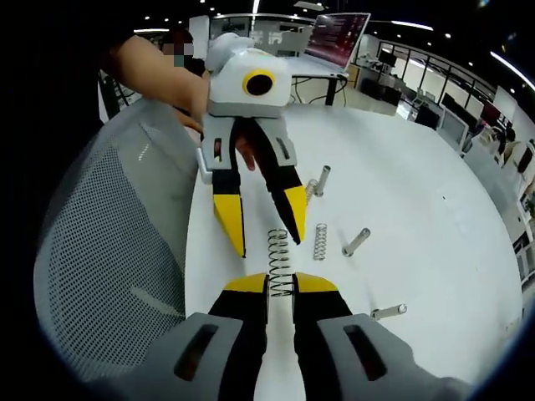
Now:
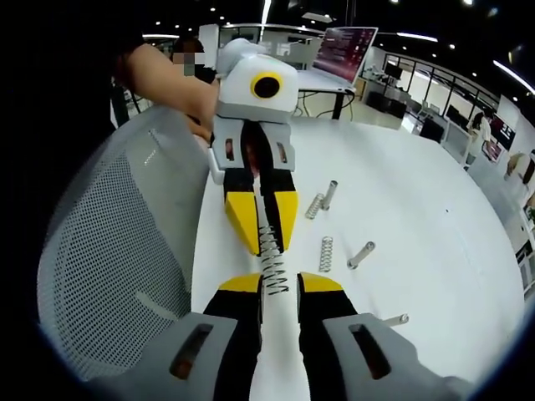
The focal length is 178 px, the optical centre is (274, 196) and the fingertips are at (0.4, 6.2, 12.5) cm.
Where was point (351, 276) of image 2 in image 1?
[346, 263]
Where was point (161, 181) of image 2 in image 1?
[153, 174]
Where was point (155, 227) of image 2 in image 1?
[147, 219]
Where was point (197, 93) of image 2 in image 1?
[187, 88]
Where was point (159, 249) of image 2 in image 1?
[152, 241]
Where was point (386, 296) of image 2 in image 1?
[382, 283]
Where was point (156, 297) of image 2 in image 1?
[151, 290]
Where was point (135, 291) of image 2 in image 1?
[130, 286]
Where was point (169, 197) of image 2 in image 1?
[163, 190]
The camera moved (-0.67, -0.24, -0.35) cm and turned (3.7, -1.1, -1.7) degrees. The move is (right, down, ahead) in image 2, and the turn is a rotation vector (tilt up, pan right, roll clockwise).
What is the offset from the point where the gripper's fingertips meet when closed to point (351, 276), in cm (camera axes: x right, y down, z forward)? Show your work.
Match in image 1: (346, 263)
Lens distortion: too large to triangulate
Estimated depth ~ 21.1 cm
Right of the camera ~ 10.6 cm
Down from the camera ~ 11.0 cm
Offset = (right, down, depth) - fingertips = (10.6, 11.0, 21.1) - (0.4, 6.2, 12.5) = (10.2, 4.8, 8.6) cm
Would closing now pinch that exact spot? no
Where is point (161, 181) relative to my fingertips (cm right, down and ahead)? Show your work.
Match in image 1: (153, 174)
Lens distortion: too large to triangulate
Estimated depth ~ 23.1 cm
Right of the camera ~ -17.2 cm
Down from the camera ~ -2.3 cm
Offset = (right, down, depth) - fingertips = (-17.2, -2.3, 23.1) - (0.4, 6.2, 12.5) = (-17.6, -8.5, 10.6) cm
Would closing now pinch that exact spot? no
